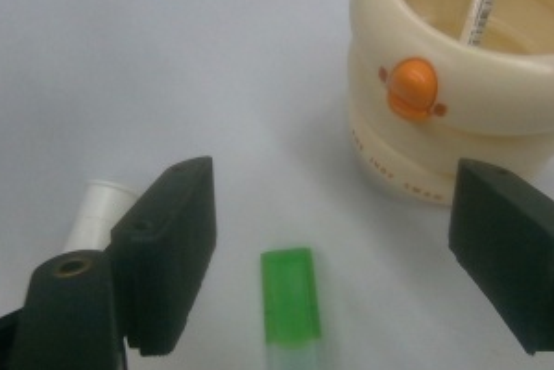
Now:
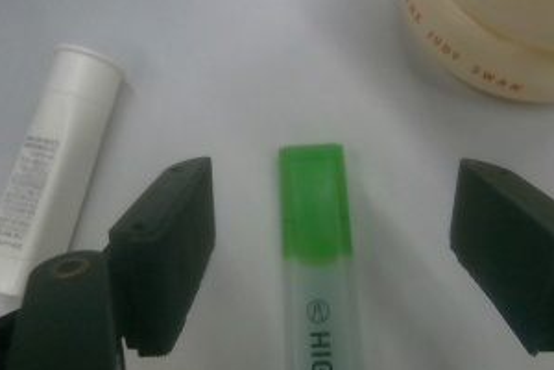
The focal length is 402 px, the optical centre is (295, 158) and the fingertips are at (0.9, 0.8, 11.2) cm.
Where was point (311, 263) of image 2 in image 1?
[288, 347]
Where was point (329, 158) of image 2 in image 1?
[300, 259]
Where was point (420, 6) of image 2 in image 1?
[361, 138]
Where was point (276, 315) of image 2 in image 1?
out of view
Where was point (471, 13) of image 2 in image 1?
[393, 149]
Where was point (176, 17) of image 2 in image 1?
[178, 148]
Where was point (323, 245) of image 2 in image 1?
[297, 331]
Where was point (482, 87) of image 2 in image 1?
[415, 198]
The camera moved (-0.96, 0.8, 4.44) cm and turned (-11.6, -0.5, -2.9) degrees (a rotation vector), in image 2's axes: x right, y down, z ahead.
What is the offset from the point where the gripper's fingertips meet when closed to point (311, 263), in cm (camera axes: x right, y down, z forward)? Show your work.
Same point in image 1: (288, 347)
Lens distortion: small
With the camera's turn undone = (288, 347) rotated by (11.6, 0.5, 2.9) degrees = (285, 255)
Parallax in x = 285 - 311 = -26 px
Pixels from centre = 285 - 295 = -10 px
Depth = (focal length * move right - pixels from centre * move ahead) / parallax = (402 * (-0.96) - (-10) * 4.44) / (-26) = (-385.92 - (-44.4)) / (-26) = -341.52 / (-26) = 13.1 cm
Right of the camera = (x - centre x) * depth / focal length = (311 - 295) * 13.1 / 402 = 0.5 cm
Down from the camera = (y - centre y) * depth / focal length = (263 - 158) * 13.1 / 402 = 3.4 cm
Offset = (right, down, depth) - fingertips = (0.5, 3.4, 13.1) - (0.9, 0.8, 11.2) = (-0.4, 2.6, 1.9) cm
Between the fingers? no
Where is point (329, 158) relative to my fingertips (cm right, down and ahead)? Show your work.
Same point in image 1: (300, 259)
Lens distortion: small
With the camera's turn undone = (300, 259) rotated by (11.6, 0.5, 2.9) degrees = (300, 176)
Parallax in x = 300 - 329 = -29 px
Pixels from centre = 300 - 295 = 5 px
Depth = (focal length * move right - pixels from centre * move ahead) / parallax = (402 * (-0.96) - 5 * 4.44) / (-29) = (-385.92 - 22.2) / (-29) = -408.12 / (-29) = 14.1 cm
Right of the camera = (x - centre x) * depth / focal length = (329 - 295) * 14.1 / 402 = 1.2 cm
Down from the camera = (y - centre y) * depth / focal length = (158 - 158) * 14.1 / 402 = 0.0 cm
Offset = (right, down, depth) - fingertips = (1.2, 0.0, 14.1) - (0.9, 0.8, 11.2) = (0.3, -0.8, 2.9) cm
Between the fingers? no
